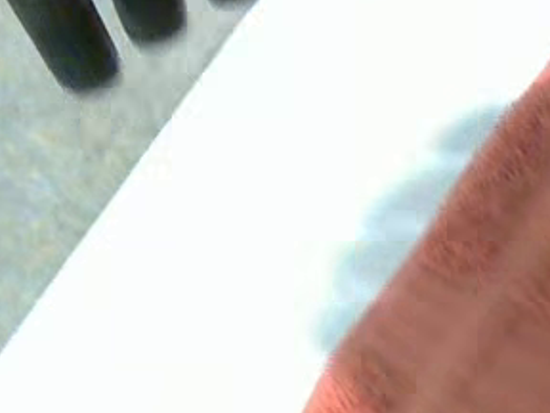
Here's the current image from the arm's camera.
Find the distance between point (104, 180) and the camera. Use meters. 0.572 meters
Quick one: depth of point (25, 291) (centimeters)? 56.9 centimeters
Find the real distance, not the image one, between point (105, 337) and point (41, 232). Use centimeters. 18.3 centimeters
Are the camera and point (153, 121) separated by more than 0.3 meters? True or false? true
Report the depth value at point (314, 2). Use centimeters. 46.6 centimeters
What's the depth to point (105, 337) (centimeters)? 40.8 centimeters
